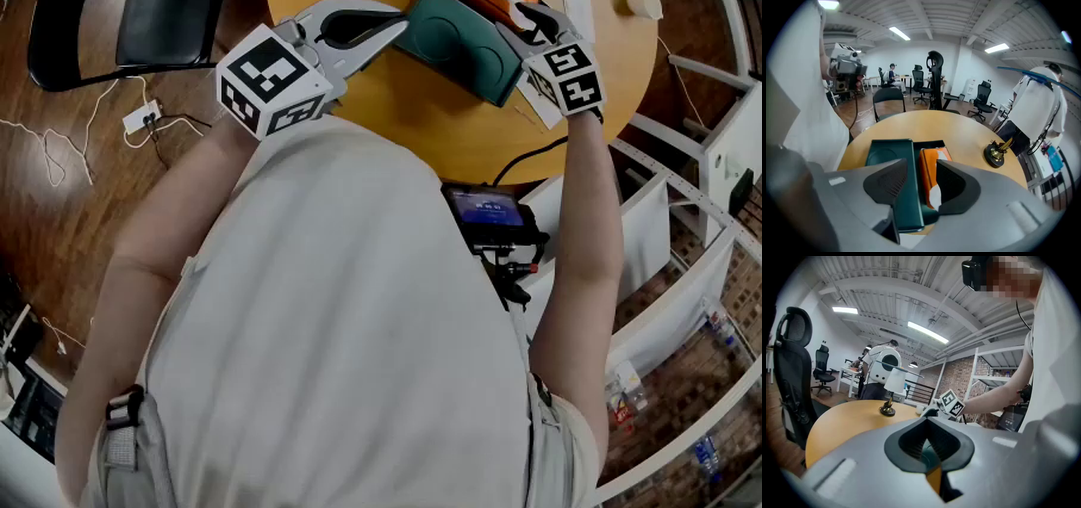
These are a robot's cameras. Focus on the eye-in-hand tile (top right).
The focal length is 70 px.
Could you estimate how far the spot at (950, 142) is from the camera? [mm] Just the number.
352
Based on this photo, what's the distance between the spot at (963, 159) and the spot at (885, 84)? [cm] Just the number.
370.7
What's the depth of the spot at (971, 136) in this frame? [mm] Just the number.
398
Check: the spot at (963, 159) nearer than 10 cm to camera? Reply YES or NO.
NO.
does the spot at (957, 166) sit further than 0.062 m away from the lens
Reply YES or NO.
YES.
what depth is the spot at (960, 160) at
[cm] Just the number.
27.9
